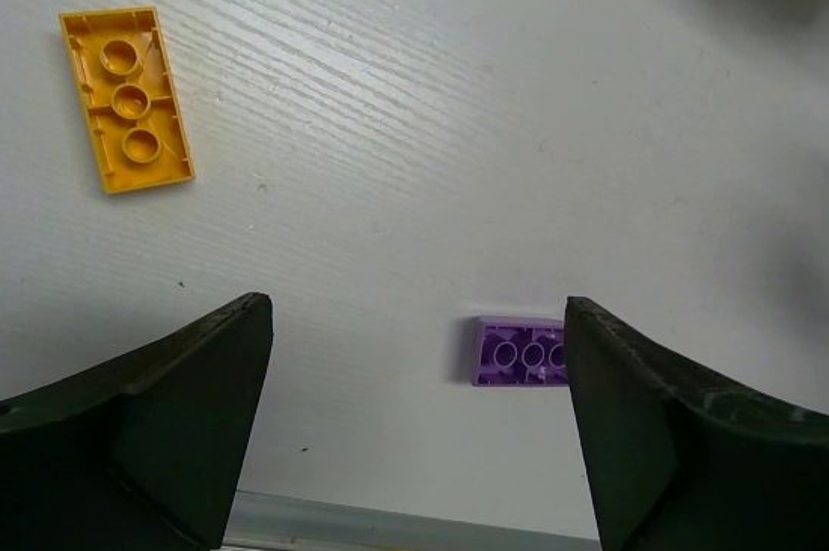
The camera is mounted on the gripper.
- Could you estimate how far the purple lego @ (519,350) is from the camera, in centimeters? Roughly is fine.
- 29 centimeters
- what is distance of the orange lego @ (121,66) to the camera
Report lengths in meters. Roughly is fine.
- 0.22 meters
